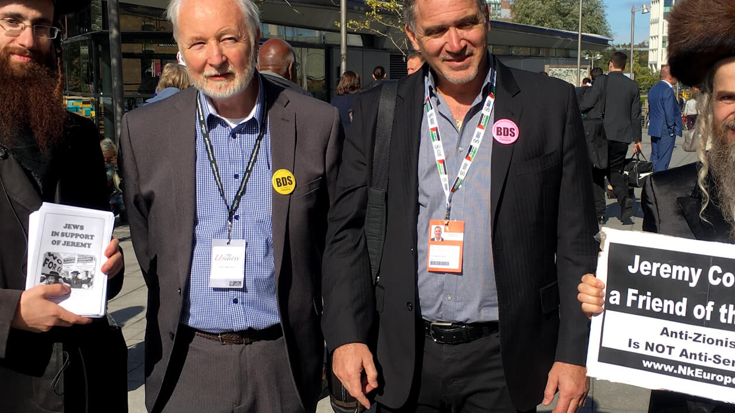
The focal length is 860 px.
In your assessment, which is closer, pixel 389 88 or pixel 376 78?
pixel 389 88

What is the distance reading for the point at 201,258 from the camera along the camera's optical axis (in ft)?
9.18

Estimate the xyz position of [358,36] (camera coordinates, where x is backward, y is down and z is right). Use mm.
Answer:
(-36249, -7100, -380)

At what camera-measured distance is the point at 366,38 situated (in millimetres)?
35608

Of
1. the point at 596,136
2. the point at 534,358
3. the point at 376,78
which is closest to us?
the point at 534,358

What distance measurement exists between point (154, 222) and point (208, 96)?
460 millimetres

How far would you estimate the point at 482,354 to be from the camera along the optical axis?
8.94 ft

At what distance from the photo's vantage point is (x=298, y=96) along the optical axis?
306cm

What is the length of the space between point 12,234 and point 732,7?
6.89 feet

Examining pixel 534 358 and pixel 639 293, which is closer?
pixel 639 293

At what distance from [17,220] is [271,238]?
764 mm

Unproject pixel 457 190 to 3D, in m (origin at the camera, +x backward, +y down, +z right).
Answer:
(-2.76, -0.05, 0.29)

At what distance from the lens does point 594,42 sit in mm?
68038

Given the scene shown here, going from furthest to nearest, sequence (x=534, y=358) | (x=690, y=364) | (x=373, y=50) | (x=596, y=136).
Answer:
(x=373, y=50)
(x=596, y=136)
(x=534, y=358)
(x=690, y=364)

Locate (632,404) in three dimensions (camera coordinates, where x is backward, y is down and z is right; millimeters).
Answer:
(-5354, 1249, 1672)

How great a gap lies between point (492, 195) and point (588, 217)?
34cm

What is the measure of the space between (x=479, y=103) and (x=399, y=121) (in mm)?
271

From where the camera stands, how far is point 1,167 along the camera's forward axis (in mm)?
2535

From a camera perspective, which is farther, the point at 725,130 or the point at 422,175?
the point at 422,175

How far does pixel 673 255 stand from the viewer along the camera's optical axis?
2.24 metres

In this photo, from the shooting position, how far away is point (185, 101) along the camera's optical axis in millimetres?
2984

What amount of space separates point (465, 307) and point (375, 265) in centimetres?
32

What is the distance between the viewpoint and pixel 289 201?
2.85 meters
